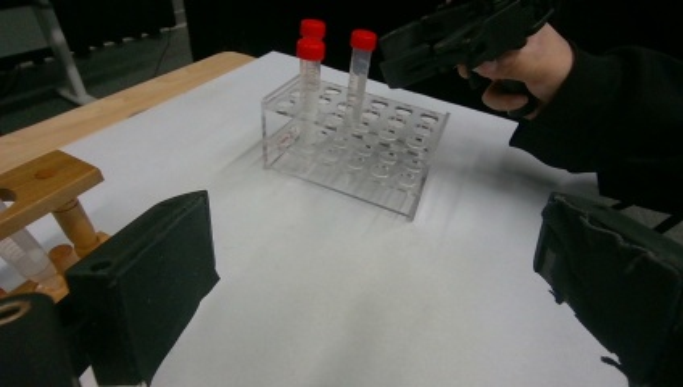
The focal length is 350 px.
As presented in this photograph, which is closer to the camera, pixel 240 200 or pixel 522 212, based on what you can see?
pixel 240 200

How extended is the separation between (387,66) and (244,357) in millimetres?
231

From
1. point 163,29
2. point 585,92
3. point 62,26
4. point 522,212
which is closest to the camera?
point 585,92

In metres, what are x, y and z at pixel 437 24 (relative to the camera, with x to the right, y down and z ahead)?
(0.086, -0.151, 0.311)

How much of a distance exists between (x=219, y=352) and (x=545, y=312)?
22.7cm

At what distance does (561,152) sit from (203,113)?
0.385m

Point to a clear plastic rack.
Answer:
(355, 152)

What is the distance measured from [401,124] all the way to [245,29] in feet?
4.418

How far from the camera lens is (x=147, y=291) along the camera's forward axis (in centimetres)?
6.5

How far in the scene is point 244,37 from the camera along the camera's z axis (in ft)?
4.757

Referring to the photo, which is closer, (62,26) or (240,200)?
(240,200)

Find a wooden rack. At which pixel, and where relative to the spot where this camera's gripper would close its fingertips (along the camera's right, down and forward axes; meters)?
(39, 183), offset (-0.168, -0.013, 0.068)

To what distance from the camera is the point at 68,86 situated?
149.7 cm

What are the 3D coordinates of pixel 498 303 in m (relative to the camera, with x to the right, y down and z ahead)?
(0.116, 0.081, 0.256)

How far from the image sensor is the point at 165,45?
214.2cm

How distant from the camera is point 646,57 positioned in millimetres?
275

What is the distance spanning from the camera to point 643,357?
2.46 inches

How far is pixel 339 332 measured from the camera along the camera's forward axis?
0.228 metres

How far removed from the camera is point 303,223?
0.299 m
